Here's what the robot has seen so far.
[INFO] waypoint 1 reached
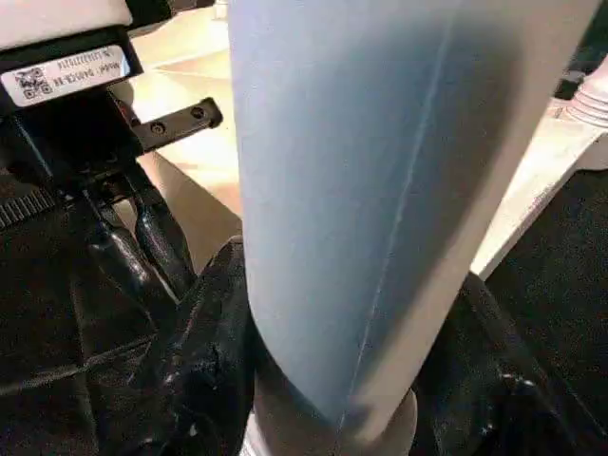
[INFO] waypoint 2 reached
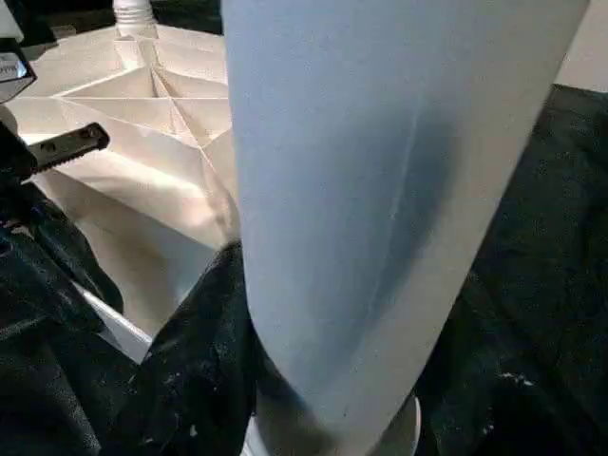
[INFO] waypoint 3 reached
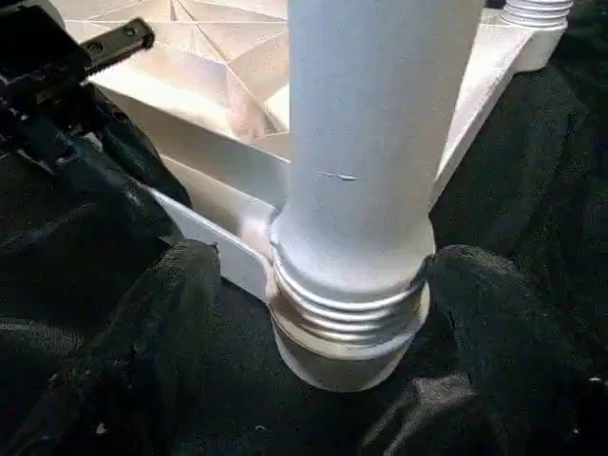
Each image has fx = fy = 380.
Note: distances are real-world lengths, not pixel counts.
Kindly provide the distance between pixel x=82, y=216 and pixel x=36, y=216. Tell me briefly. Estimated: 1.0 inches.
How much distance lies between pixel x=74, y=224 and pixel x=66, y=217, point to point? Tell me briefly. approx 0.3 inches
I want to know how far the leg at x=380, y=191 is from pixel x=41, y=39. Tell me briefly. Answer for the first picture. Close to 5.5 inches.
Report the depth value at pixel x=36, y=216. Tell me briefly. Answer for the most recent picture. Around 7.7 inches.
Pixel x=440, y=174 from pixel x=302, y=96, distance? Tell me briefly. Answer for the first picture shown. My estimate is 0.8 inches.
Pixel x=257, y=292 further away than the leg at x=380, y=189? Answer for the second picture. Yes
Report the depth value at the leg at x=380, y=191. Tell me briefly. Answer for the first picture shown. About 1.9 inches from the camera.
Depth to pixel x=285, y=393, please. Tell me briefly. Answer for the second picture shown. Looks like 3.0 inches.
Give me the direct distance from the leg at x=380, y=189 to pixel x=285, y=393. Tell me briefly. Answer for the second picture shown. Estimated: 1.9 inches.
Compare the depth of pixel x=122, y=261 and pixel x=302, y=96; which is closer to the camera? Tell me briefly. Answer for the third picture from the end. Pixel x=302, y=96 is nearer.
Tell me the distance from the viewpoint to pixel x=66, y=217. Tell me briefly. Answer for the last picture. Pixel x=66, y=217 sits about 7.7 inches away.
